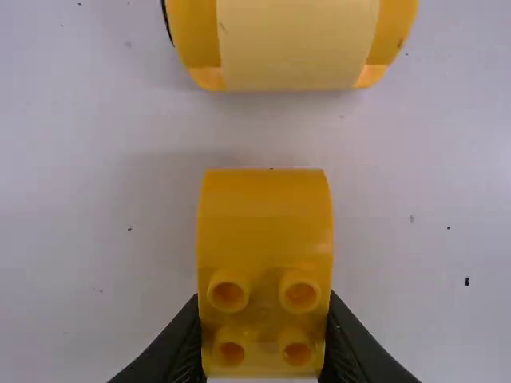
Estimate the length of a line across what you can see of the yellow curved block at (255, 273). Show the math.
Actual size ≈ 3.3 cm
Endpoints: (198, 273), (330, 273)
Size in the image = 330 − 198 = 132 px
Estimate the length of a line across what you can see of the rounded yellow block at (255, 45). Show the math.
Actual size ≈ 5.4 cm
Endpoints: (176, 45), (402, 45)
Size in the image = 402 − 176 = 226 px
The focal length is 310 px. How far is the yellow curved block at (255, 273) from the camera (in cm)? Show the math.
Distance = focal length × actual size / size in the image = 310 × 3.3 / 132 = 7.8 cm
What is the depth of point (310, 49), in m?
0.068
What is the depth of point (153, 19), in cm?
9.5
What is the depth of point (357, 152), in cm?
10.6
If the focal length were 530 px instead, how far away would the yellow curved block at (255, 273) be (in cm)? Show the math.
Distance = focal length × actual size / size in the image = 530 × 3.3 / 132 = 13.2 cm
